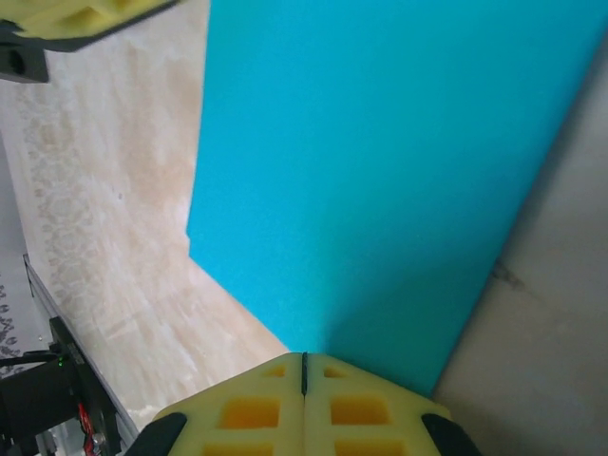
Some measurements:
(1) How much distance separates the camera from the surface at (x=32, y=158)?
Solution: ~36.1 cm.
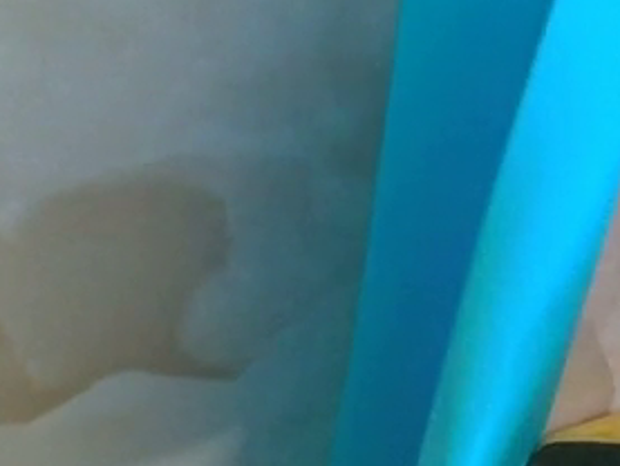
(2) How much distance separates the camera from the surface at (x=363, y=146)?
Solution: ~11.8 cm.
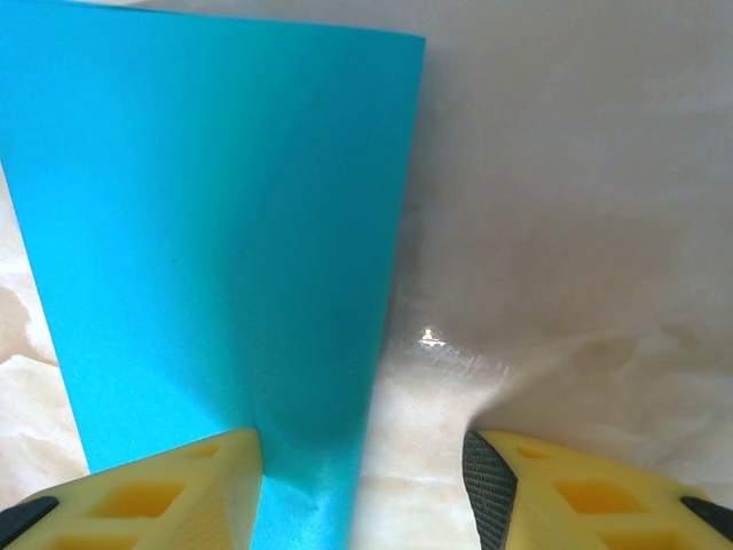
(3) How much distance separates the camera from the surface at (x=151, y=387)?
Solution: ~11.3 cm.
